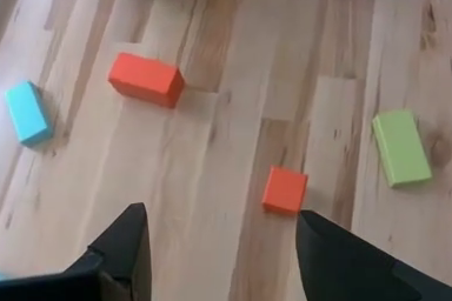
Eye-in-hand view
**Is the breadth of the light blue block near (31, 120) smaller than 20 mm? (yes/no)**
no

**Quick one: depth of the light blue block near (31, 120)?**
Estimated at 36.0 cm.

